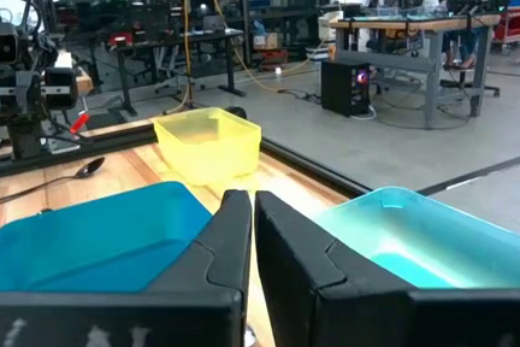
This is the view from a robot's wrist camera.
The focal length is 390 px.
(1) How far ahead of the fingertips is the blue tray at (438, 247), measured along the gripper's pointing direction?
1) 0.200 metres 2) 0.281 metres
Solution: 1) 0.200 metres
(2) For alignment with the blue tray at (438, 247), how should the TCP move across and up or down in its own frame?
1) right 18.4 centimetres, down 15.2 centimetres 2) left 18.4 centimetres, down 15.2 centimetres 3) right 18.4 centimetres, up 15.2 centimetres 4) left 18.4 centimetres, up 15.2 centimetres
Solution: 1) right 18.4 centimetres, down 15.2 centimetres
